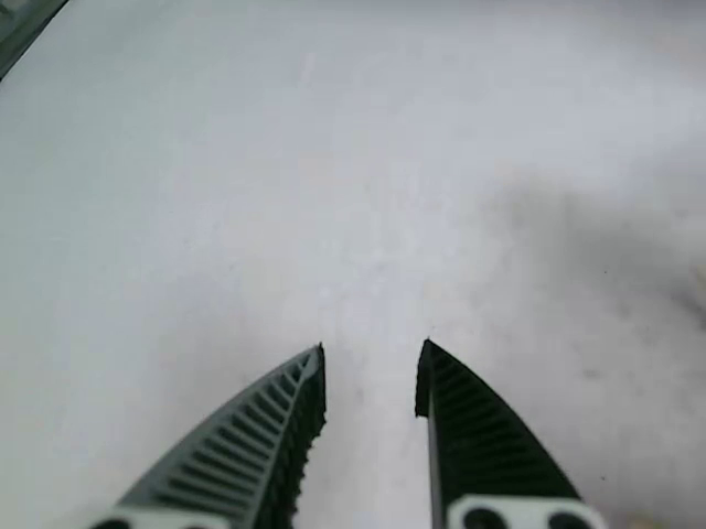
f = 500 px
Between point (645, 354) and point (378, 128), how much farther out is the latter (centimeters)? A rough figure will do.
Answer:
About 10 cm
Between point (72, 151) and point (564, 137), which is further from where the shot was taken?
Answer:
Point (72, 151)
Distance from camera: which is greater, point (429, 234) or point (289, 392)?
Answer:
Point (429, 234)
